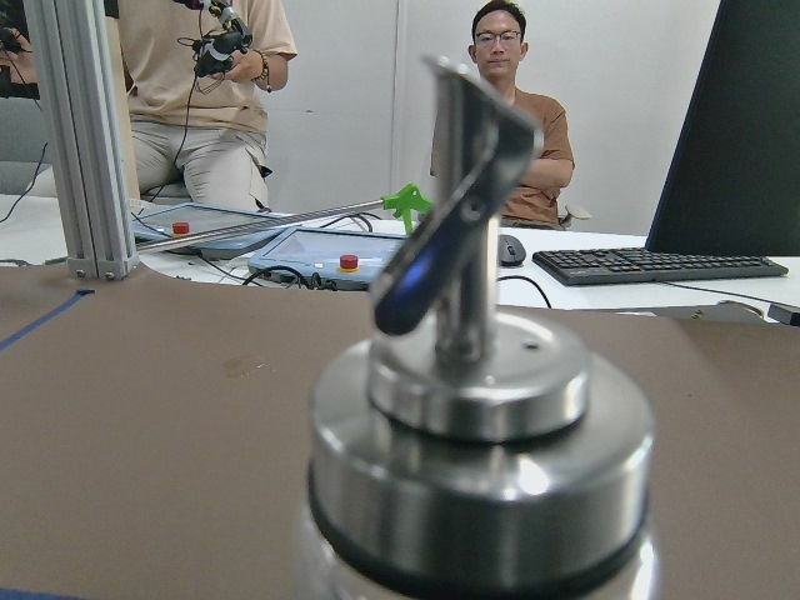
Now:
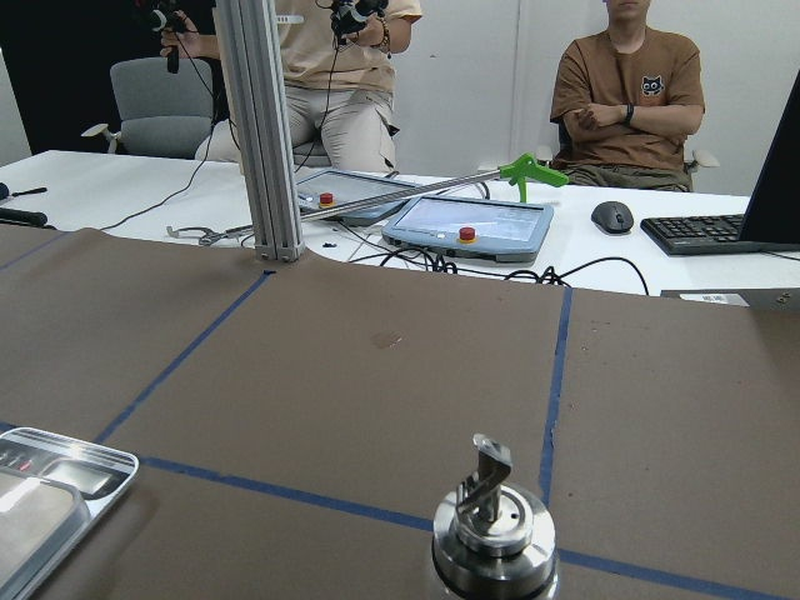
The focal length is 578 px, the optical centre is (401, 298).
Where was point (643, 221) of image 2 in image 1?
[534, 254]
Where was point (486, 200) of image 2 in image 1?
[369, 233]
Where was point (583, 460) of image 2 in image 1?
hidden
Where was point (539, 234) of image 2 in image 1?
hidden
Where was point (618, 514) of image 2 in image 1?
hidden
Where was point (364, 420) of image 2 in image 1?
[200, 474]
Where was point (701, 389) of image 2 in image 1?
[649, 405]
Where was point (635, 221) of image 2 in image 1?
[527, 254]
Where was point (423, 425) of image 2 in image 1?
[291, 475]
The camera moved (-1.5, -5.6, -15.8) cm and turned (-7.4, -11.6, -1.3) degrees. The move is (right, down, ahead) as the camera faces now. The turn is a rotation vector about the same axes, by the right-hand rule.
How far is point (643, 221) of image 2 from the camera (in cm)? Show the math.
In image 1: (534, 254)
Lens distortion: small
With the camera's turn undone = (534, 254) rotated by (7.4, 11.6, 1.3) degrees = (671, 176)
Shift in y = 176 − 221 = -45 px
Pixels from centre = 176 − 298 = -122 px
Depth = (focal length × move down − pixels from centre × move ahead) / shift = (578 × (-5.6) − (-122) × (-15.8)) / (-45) = (-3236.8 − 1927.6) / (-45) = -5164.4 / (-45) = 114.8 cm
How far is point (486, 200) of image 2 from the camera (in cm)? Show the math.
In image 1: (369, 233)
Lens distortion: small
With the camera's turn undone = (369, 233) rotated by (7.4, 11.6, 1.3) degrees = (490, 155)
Shift in y = 155 − 200 = -45 px
Pixels from centre = 155 − 298 = -143 px
Depth = (focal length × move down − pixels from centre × move ahead) / shift = (578 × (-5.6) − (-143) × (-15.8)) / (-45) = (-3236.8 − 2259.4) / (-45) = -5496.2 / (-45) = 122.1 cm
